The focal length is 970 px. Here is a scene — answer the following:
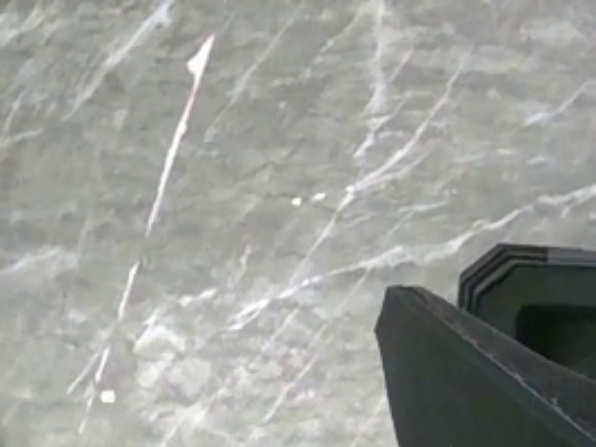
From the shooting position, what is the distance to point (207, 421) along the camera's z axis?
410 mm

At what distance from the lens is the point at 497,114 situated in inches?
15.56

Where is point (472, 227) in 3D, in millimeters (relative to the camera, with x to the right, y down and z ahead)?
(65, 1, 387)

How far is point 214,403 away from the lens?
41.1 cm

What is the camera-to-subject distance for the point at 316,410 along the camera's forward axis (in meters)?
0.392

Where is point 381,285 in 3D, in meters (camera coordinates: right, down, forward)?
(0.031, 0.024, 0.396)

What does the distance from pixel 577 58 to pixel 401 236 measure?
0.095 metres

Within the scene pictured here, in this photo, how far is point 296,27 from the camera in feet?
1.453

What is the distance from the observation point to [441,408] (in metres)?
0.125

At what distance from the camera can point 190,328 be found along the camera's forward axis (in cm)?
42.5

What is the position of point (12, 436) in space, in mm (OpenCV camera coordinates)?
(-136, 101, 446)

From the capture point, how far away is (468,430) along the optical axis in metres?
0.115

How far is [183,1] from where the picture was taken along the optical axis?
47.4 cm
